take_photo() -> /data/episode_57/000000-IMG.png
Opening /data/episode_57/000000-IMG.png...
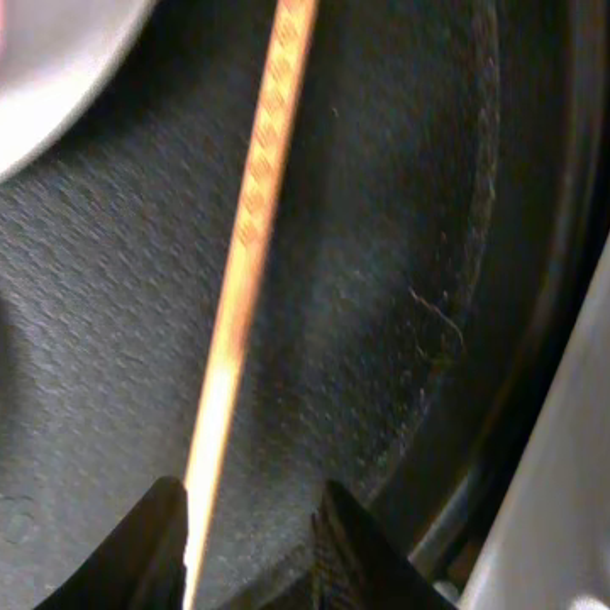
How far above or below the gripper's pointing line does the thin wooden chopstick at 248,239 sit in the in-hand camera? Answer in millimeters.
up 31
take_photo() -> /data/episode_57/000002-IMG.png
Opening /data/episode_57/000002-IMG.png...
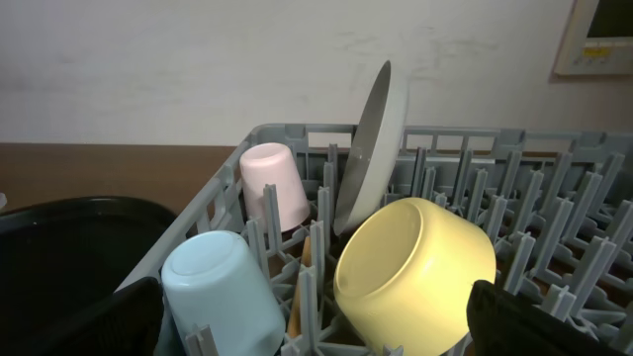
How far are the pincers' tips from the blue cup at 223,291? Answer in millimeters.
115
